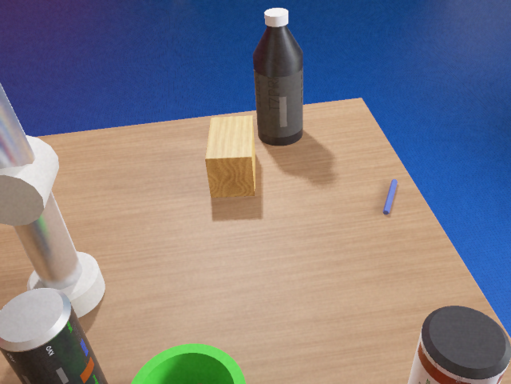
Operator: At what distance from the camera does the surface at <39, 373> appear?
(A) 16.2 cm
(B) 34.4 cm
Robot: (B)
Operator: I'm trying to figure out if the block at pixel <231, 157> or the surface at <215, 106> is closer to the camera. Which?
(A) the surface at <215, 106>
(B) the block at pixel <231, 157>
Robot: (B)
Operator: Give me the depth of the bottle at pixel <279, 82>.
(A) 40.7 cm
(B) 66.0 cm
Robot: (B)
